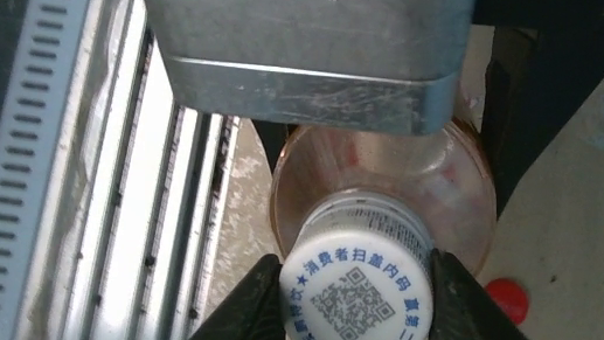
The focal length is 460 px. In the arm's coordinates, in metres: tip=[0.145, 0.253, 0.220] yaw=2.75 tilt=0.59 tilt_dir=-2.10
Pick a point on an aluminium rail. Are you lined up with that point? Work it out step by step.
Aluminium rail: at (95, 136)
Going straight down, the gripper lands at: (357, 276)
Gap right in the image ≈ -0.158 m
Gap up in the image ≈ 0.044 m
Image right, in the arm's axes = (cos(yaw), sin(yaw)) = (cos(2.75), sin(2.75)) = (-0.924, 0.382)
Image up, in the arm's axes = (-sin(yaw), cos(yaw)) = (-0.382, -0.924)
Move = gap right × image right + gap up × image up = -0.158 × (-0.924, 0.382) + 0.044 × (-0.382, -0.924) = (0.129, -0.101) m
Target = tip + move = (0.145, 0.253) + (0.129, -0.101) = (0.274, 0.152) m
Distance to move = √(0.129² + (-0.101)²) = 0.164 m
Lined up (within 0.02 m)? 0.164 ≥ 0.02, so no
